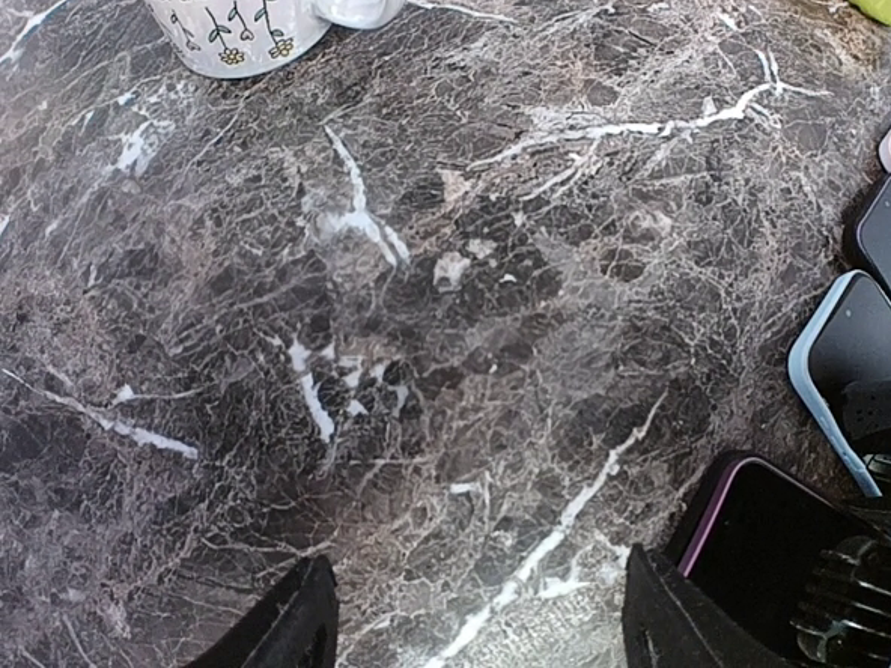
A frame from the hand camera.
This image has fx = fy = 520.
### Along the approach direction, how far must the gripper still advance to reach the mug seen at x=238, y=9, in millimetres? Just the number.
130

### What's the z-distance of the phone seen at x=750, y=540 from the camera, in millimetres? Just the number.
169

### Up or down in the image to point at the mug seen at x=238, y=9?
up

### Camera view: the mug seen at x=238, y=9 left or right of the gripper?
left

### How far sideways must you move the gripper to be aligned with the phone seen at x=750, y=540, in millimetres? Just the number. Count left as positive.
-108

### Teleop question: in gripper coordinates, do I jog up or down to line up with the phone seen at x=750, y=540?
down

